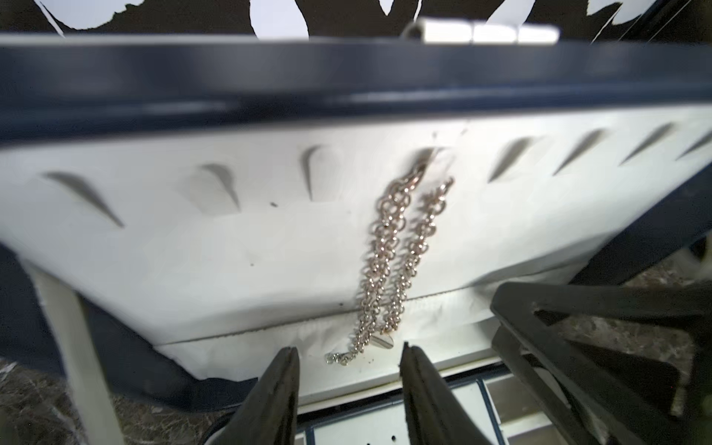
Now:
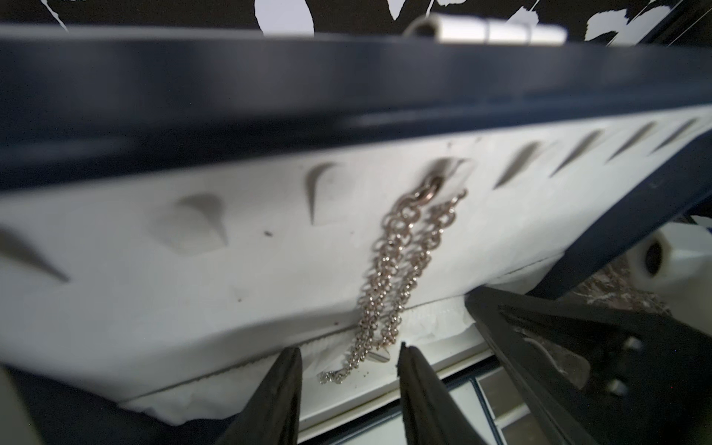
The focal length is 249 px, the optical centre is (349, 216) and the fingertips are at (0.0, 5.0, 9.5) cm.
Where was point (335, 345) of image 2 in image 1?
[340, 325]
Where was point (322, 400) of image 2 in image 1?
[329, 378]
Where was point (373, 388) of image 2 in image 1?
[378, 375]
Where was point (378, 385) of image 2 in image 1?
[382, 373]
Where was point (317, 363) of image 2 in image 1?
[324, 342]
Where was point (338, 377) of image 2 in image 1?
[343, 359]
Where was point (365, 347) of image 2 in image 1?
[368, 330]
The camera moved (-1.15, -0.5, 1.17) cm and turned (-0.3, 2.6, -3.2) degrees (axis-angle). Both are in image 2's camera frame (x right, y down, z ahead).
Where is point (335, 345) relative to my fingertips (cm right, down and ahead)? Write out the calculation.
In image 1: (340, 325)
Lens distortion: small
With the camera's turn undone = (340, 325) rotated by (0.3, -2.6, 3.2) degrees = (323, 323)
Disparity in y = 323 - 345 = -22 px
Pixels from centre = 323 - 216 = 107 px
Depth = (focal length × move down - pixels from centre × move ahead) / disparity = (249 × (-0.5) - 107 × 1.17) / (-22) = (-124.5 - 125.19) / (-22) = -249.69 / (-22) = 11.3 cm
Right of the camera ≈ -0.6 cm
Down from the camera ≈ 5.5 cm
From the fingertips = (right, down, depth) - fingertips = (-0.6, 5.5, 11.3) - (0.0, 5.0, 9.5) = (-0.6, 0.5, 1.8) cm
Between the fingers? maybe
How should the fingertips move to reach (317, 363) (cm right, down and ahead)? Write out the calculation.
In image 1: (324, 342)
Lens distortion: small
With the camera's turn undone = (324, 342) rotated by (0.3, -2.6, 3.2) degrees = (306, 339)
Disparity in y = 339 - 363 = -24 px
Pixels from centre = 339 - 216 = 123 px
Depth = (focal length × move down - pixels from centre × move ahead) / disparity = (249 × (-0.5) - 123 × 1.17) / (-24) = (-124.5 - 143.91) / (-24) = -268.41 / (-24) = 11.2 cm
Right of the camera ≈ -1.4 cm
Down from the camera ≈ 6.2 cm
From the fingertips = (right, down, depth) - fingertips = (-1.4, 6.2, 11.2) - (0.0, 5.0, 9.5) = (-1.4, 1.2, 1.7) cm
Between the fingers? maybe
